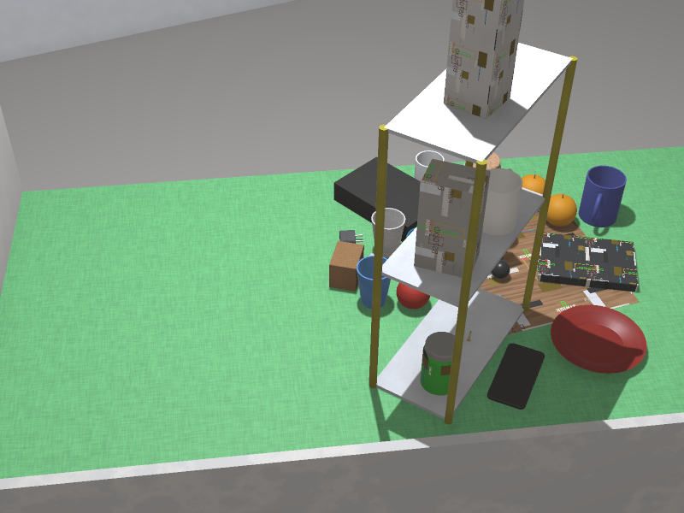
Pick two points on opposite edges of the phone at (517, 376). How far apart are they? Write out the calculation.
Actual size ≈ 7.2 cm
Edges: (497, 368), (534, 383)
Size in pixels = √((534 − 497)² + (383 − 368)²) = 40 px
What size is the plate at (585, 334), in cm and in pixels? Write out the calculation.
Actual size ≈ 18.1 cm
Edges: (552, 323), (644, 354)
Size in pixels = √((644 − 552)² + (354 − 323)²) = 97 px
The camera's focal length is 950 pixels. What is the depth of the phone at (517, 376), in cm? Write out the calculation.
Distance from the camera = focal length × actual size ÷ size in pixels = 950 × 7.2 ÷ 40 = 171.0 cm
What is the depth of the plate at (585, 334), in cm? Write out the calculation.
Distance from the camera = focal length × actual size ÷ size in pixels = 950 × 18.1 ÷ 97 = 177.3 cm
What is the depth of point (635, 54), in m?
4.22
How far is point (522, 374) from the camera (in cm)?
177.1
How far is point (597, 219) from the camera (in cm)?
209.7
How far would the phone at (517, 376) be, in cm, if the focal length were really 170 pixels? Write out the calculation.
Distance from the camera = focal length × actual size ÷ size in pixels = 170 × 7.2 ÷ 40 = 30.6 cm
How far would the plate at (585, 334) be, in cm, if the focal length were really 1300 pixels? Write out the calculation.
Distance from the camera = focal length × actual size ÷ size in pixels = 1300 × 18.1 ÷ 97 = 242.6 cm
